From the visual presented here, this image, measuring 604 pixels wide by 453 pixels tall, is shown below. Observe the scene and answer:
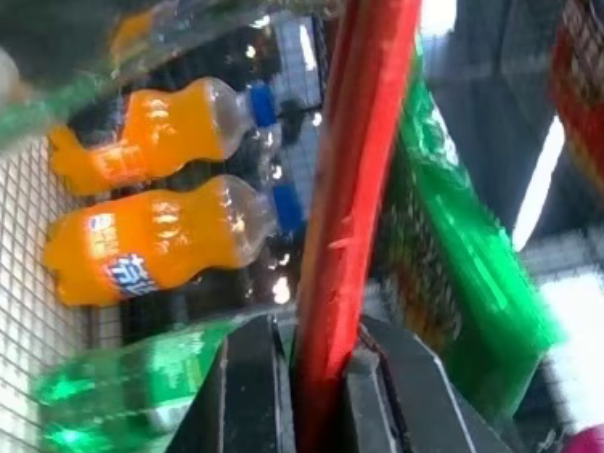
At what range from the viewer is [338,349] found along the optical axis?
74 millimetres

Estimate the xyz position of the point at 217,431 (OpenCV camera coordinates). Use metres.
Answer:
(-0.009, 0.022, 0.066)

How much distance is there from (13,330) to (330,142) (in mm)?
339

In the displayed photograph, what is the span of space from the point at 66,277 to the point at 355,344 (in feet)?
1.183

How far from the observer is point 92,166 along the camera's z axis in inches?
18.20

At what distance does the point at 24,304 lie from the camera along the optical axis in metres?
0.376

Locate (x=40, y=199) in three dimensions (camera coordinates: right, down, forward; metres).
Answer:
(-0.185, -0.019, 0.442)

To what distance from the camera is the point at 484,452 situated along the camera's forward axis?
66 mm

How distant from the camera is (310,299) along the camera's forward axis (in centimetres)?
7.2

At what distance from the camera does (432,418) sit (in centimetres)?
6.8

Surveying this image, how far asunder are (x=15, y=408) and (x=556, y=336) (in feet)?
0.944

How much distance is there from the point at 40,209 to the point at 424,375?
41.5 centimetres

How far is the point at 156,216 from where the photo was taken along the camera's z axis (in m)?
0.417

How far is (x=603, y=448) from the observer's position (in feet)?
0.497

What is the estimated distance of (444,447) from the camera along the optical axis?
0.065m

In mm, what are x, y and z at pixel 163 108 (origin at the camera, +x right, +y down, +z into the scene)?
(-104, -88, 478)

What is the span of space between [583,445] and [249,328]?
0.349 ft
